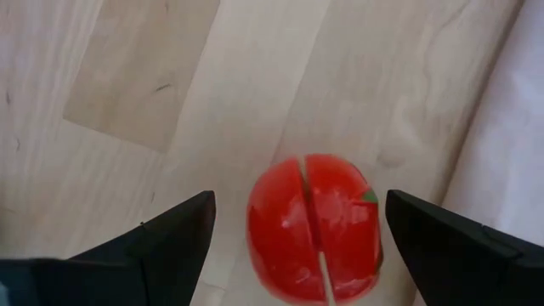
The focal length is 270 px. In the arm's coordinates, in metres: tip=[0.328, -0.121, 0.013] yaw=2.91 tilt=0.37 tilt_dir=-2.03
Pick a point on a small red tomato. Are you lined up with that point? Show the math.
Small red tomato: at (312, 207)
Going straight down, the gripper lands at: (300, 200)
Error right in the image ≈ 0.000 m
Error up in the image ≈ 0.002 m
Image right, in the arm's axes = (cos(yaw), sin(yaw)) = (cos(2.91), sin(2.91)) = (-0.973, 0.230)
Image up, in the arm's axes = (-sin(yaw), cos(yaw)) = (-0.230, -0.973)
Move = error right × image right + error up × image up = 0.000 × (-0.973, 0.230) + 0.002 × (-0.230, -0.973) = (0.000, -0.002) m
Goal = tip + move = (0.328, -0.121) + (0.000, -0.002) = (0.328, -0.123) m
Distance to move = √(0.000² + (-0.002)²) = 0.002 m
Lined up (within 0.02 m)? 0.002 < 0.02, so yes
